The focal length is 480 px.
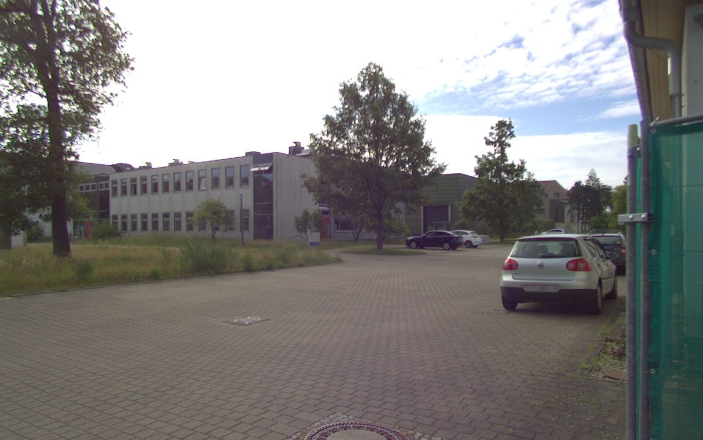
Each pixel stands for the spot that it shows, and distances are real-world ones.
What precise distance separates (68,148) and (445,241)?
85.6 ft

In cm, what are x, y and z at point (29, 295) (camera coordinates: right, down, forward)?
(-745, 171, 1053)

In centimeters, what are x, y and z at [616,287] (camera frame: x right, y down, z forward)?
(577, 143, 1076)

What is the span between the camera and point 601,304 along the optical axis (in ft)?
28.8

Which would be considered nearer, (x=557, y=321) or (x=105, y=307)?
(x=557, y=321)

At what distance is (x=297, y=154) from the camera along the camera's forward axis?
2009 inches

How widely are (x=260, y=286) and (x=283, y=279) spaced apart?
1942 mm

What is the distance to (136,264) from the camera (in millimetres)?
16055

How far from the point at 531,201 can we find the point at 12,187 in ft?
155

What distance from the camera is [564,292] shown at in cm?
873

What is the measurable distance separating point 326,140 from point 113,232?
3069cm

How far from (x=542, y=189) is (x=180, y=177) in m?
38.6

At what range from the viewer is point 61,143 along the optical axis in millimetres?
18580

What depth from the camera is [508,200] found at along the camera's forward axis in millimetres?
57182

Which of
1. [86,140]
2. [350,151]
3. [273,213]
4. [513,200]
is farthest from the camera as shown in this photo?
[513,200]

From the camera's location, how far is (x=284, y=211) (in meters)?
41.5

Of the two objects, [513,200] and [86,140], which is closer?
[86,140]

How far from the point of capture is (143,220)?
50915mm

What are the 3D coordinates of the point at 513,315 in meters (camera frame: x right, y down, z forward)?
(2.96, 1.69, 8.87)

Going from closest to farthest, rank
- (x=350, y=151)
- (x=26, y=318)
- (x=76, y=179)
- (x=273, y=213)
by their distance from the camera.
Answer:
(x=26, y=318) → (x=76, y=179) → (x=350, y=151) → (x=273, y=213)

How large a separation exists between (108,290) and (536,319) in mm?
10018

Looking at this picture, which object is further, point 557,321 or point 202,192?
point 202,192

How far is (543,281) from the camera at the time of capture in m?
8.92
